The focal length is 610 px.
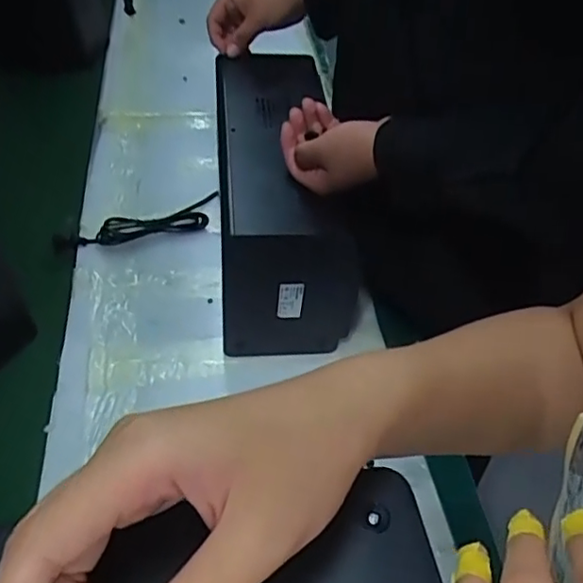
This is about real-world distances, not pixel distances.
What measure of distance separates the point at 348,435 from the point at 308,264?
39.4cm

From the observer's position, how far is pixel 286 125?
2.007 ft

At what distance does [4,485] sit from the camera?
25.77 inches

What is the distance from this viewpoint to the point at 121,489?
0.571ft

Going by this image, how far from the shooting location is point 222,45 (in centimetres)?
78.5

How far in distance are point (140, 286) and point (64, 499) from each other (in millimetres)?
613

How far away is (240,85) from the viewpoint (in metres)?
0.730

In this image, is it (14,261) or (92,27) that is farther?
(92,27)

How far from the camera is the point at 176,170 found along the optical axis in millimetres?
948

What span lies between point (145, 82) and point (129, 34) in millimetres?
126

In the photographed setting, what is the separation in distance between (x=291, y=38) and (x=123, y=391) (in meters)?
0.502

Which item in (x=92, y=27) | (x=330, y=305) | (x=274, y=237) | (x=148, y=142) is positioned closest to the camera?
(x=274, y=237)

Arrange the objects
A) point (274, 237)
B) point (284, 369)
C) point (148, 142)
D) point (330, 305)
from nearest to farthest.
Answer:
point (274, 237)
point (330, 305)
point (284, 369)
point (148, 142)

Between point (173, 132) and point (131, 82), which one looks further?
point (131, 82)

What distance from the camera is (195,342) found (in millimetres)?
720

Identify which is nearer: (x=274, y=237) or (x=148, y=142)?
(x=274, y=237)

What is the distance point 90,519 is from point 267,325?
501 millimetres

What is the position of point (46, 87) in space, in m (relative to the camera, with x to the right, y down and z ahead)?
(-0.451, -0.376, 1.116)

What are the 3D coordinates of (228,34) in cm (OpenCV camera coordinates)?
(-8.2, -33.6, 79.1)

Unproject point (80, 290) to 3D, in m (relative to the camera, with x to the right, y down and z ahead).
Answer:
(-0.265, -0.002, 0.762)

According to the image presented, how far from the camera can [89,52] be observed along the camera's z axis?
1128mm

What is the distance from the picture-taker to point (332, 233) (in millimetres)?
576

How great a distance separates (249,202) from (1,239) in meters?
0.286
